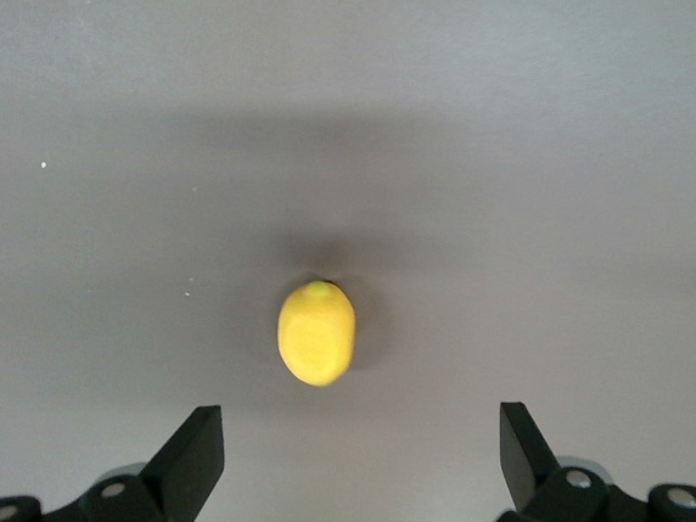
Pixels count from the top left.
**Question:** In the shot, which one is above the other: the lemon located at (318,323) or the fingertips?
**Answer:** The lemon located at (318,323) appears above the fingertips in the shot.

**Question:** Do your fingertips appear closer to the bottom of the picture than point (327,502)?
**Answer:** No.

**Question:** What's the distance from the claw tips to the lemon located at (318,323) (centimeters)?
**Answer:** It measures 20.9 cm.

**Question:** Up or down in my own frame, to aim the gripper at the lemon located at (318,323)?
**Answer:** It's down.

